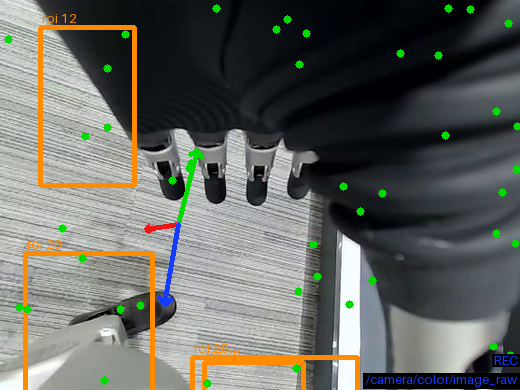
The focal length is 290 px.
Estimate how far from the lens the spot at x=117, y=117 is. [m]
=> 0.096 m
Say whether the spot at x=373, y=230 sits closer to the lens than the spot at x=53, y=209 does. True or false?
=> true
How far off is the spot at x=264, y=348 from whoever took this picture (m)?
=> 0.617 m
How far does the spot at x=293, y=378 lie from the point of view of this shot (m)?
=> 0.626 m
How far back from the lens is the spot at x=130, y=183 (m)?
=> 0.594 m
